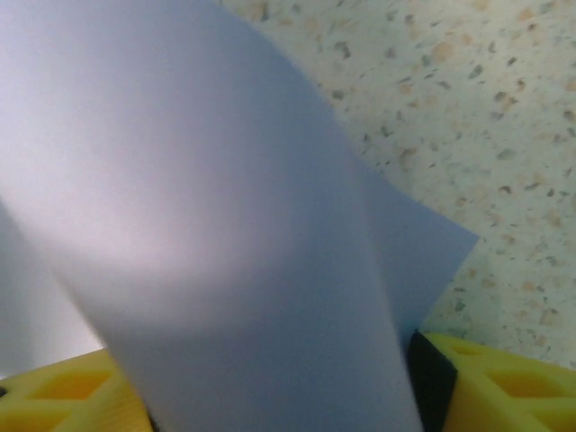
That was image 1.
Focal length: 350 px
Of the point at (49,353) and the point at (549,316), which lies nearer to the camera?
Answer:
point at (549,316)
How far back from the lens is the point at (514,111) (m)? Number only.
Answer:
0.081
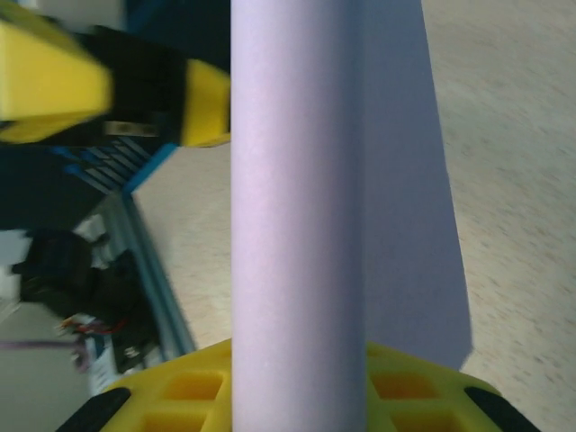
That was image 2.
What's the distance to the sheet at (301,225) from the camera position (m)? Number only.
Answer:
0.045
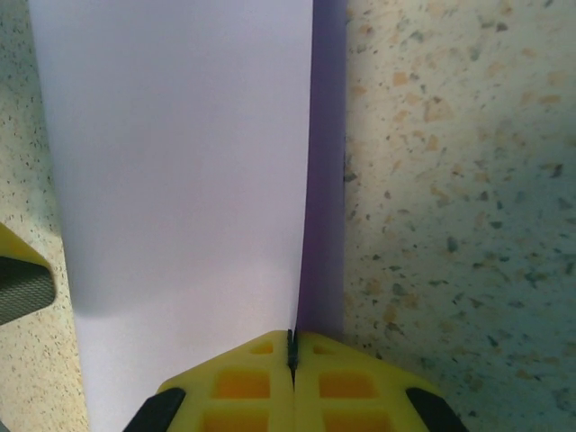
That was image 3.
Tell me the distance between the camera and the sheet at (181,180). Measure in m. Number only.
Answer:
0.111
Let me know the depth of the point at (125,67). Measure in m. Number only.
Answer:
0.119
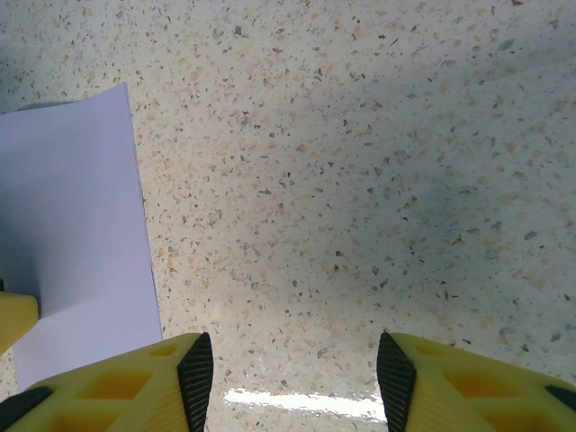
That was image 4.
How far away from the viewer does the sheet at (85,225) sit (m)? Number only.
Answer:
0.184
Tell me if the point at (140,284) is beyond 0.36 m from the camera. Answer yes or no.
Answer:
No
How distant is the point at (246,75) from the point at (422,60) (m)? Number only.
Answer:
0.068
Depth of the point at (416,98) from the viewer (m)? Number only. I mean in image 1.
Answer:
0.084
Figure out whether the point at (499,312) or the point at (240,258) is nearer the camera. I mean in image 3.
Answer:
point at (499,312)
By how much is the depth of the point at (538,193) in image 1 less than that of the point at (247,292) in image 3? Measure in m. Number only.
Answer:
0.021
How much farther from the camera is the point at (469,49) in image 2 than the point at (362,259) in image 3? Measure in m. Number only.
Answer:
0.332
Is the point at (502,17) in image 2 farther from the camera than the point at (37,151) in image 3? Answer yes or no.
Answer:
Yes
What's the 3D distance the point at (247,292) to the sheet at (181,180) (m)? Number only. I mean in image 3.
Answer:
0.041
